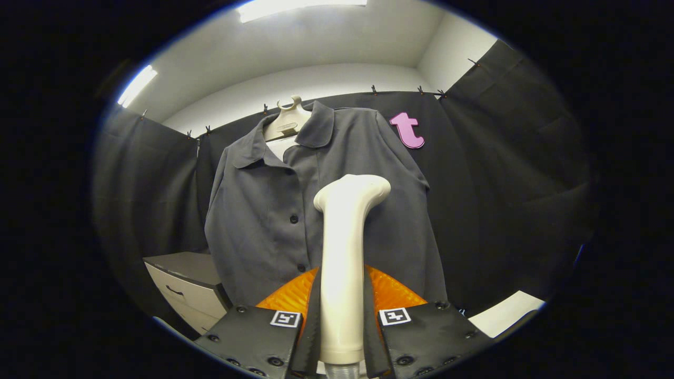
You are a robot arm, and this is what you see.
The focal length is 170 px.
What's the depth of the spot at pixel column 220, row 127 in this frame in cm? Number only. 103.9
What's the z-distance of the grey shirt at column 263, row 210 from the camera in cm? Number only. 29.1
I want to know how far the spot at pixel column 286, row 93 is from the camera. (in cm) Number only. 161.7
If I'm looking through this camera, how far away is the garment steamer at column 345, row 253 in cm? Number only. 12.0
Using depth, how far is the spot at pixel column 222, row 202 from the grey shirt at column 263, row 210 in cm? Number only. 10.8
